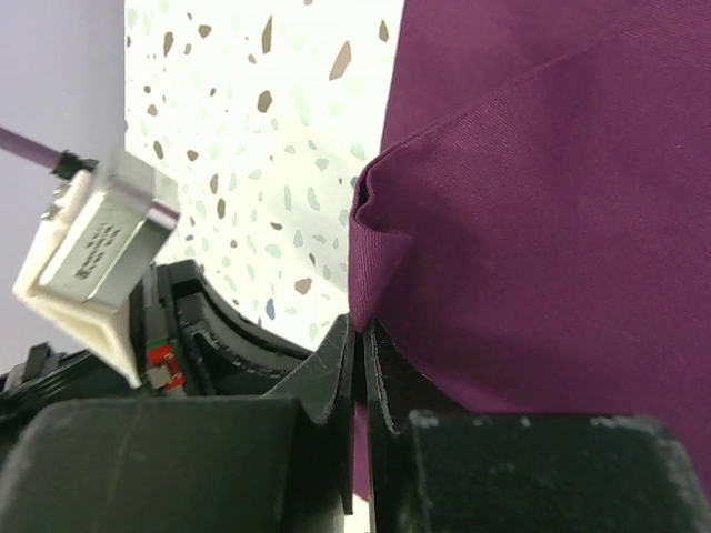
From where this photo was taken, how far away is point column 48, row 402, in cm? 16.3
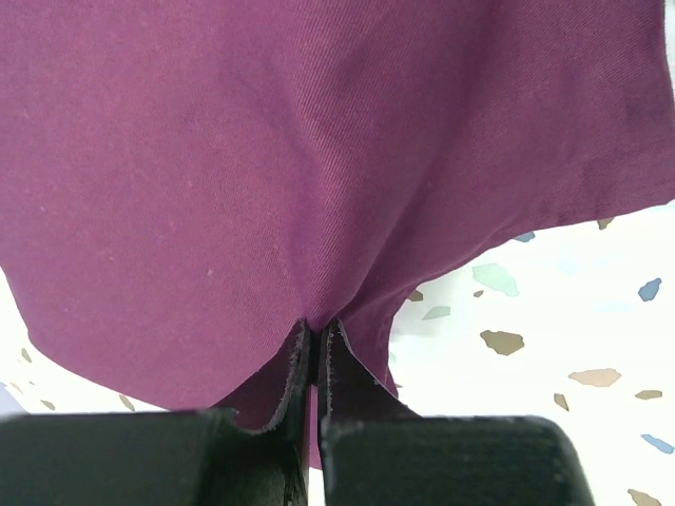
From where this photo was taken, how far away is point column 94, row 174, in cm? 21.1
